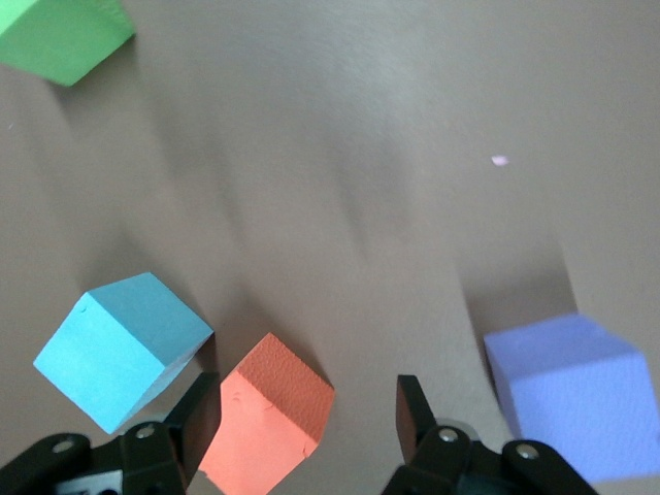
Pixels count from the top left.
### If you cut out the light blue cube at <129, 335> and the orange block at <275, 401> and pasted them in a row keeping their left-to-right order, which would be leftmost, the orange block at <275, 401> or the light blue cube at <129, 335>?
The light blue cube.

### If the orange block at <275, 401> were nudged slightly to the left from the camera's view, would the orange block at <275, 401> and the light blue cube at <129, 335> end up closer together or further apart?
Closer together.

